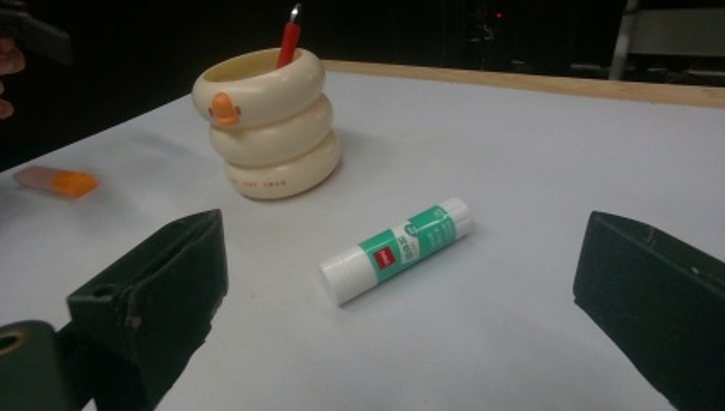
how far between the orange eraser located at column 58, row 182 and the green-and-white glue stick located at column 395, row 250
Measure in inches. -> 14.7 inches
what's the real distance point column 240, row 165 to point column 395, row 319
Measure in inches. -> 6.7 inches
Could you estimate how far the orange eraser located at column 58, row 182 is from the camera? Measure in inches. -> 14.9 inches
